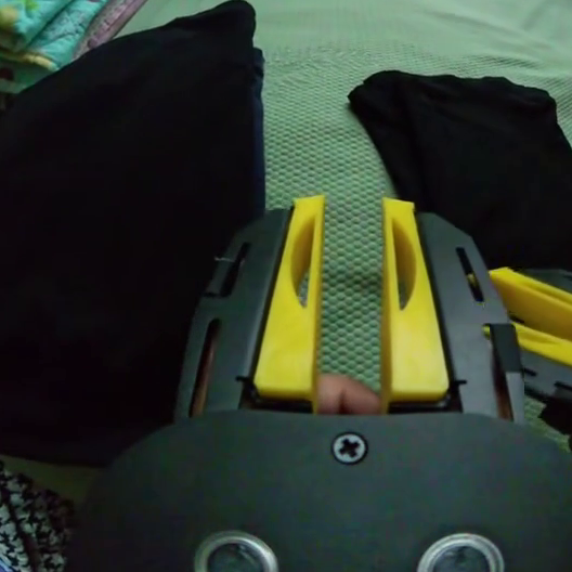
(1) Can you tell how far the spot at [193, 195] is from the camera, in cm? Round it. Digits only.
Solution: 25
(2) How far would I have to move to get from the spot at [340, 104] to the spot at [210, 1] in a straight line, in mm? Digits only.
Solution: 483
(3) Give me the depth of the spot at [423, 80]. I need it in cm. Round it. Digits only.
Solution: 32
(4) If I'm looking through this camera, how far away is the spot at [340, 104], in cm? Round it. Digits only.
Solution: 35
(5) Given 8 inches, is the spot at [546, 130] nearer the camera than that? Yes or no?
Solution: No
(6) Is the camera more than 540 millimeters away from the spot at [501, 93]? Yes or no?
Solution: No
